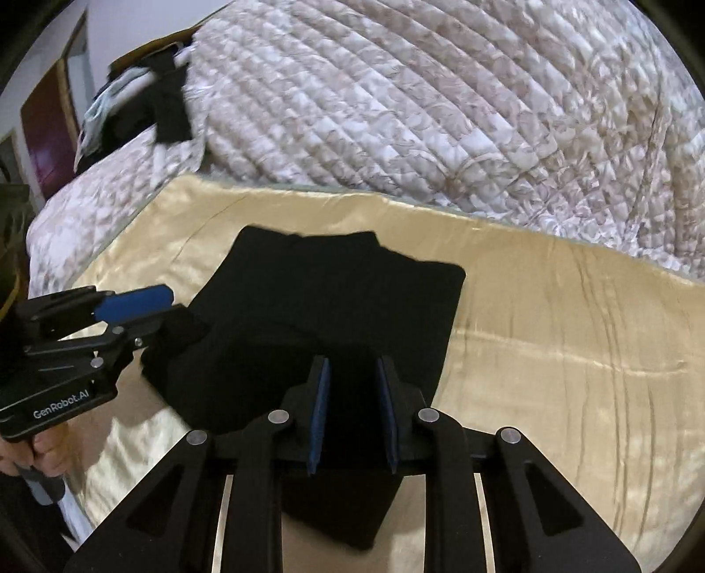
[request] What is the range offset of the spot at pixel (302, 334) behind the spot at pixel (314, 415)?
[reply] 8.8 centimeters
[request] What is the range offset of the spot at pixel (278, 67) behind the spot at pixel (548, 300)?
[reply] 12.4 centimeters
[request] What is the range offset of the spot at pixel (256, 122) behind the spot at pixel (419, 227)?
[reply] 8.8 centimeters
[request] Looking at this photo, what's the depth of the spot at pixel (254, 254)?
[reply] 22.1 centimeters
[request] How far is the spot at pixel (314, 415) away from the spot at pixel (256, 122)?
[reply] 46.5 centimeters
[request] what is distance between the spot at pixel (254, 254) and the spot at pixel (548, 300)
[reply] 25.7 centimeters
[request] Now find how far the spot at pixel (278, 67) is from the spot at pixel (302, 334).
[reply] 43.0 centimeters
